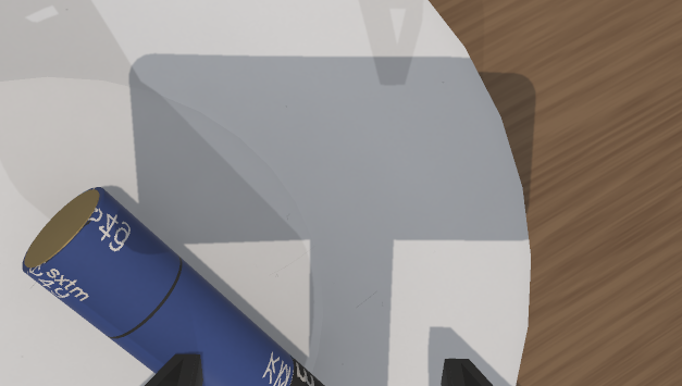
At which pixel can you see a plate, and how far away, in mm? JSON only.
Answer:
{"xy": [218, 145], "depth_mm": 146}

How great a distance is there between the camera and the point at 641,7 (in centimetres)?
17.7

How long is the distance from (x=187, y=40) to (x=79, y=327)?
57 mm

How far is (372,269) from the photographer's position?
0.162m

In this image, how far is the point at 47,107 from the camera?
0.437 feet

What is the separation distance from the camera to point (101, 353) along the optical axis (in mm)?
150

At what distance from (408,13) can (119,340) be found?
0.074 metres

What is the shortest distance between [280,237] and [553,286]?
0.074 metres

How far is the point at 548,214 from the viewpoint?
7.30 inches

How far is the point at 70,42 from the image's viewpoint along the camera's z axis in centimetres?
12.9

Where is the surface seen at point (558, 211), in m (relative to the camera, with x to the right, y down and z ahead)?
(0.051, 0.004, 0.186)

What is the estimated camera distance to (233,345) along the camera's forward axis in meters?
0.140

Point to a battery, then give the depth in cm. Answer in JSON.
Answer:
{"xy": [180, 321], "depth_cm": 13.3}

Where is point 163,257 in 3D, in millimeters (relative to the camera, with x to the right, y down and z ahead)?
(-30, 11, 134)

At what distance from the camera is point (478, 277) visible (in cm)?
16.0
